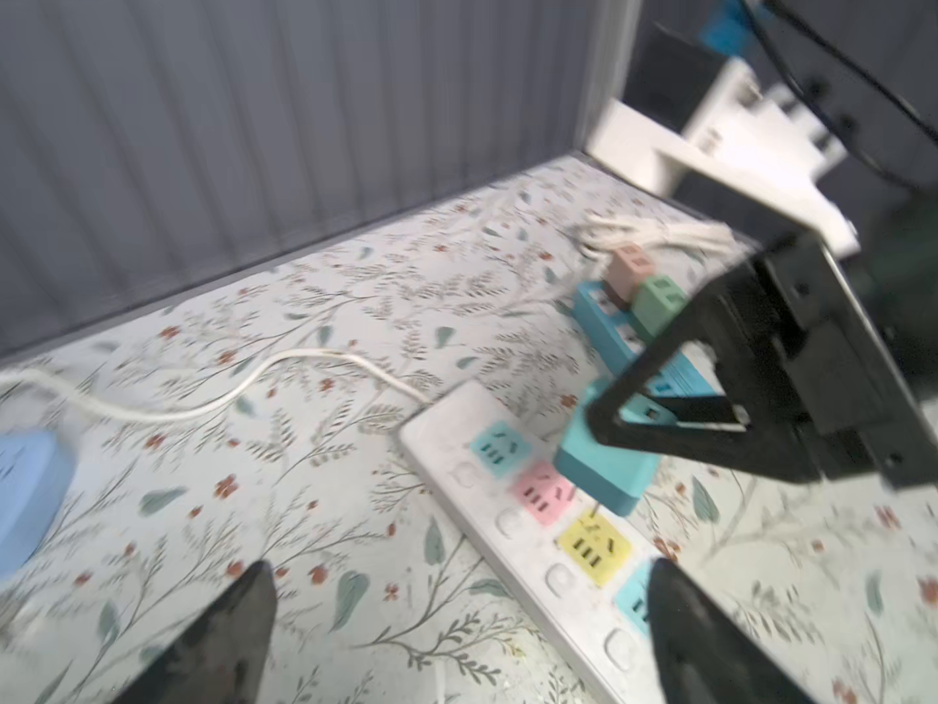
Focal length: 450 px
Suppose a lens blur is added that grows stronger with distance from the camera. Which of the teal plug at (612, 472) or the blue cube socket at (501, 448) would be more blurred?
The blue cube socket
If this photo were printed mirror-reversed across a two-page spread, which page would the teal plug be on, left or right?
Left
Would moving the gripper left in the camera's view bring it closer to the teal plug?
No
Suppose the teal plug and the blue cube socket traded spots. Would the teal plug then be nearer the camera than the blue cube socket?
No
